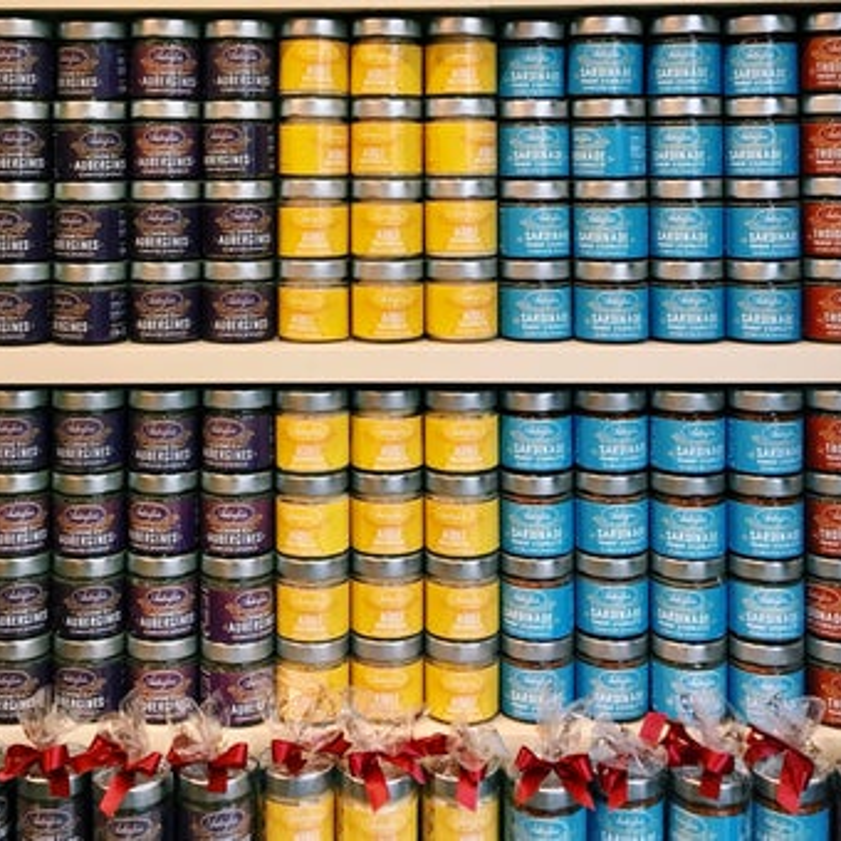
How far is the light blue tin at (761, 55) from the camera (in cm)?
142.3
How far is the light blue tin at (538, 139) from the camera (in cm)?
144.8
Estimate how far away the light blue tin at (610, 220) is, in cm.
144.9
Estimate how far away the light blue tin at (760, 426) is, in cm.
145.4
